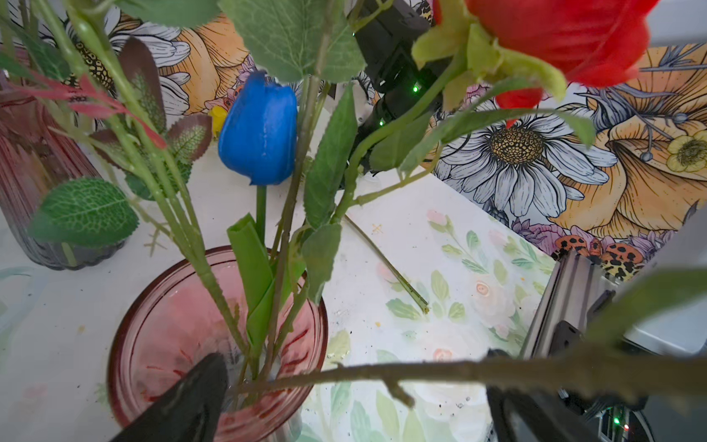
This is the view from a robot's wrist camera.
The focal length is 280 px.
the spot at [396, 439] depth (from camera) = 12 in
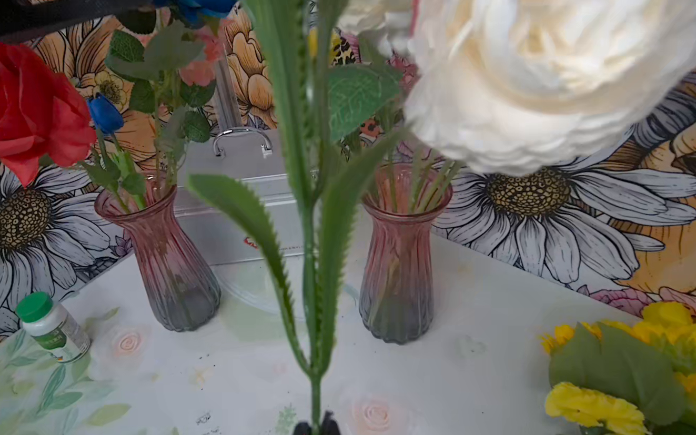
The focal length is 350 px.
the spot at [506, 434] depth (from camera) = 16 in
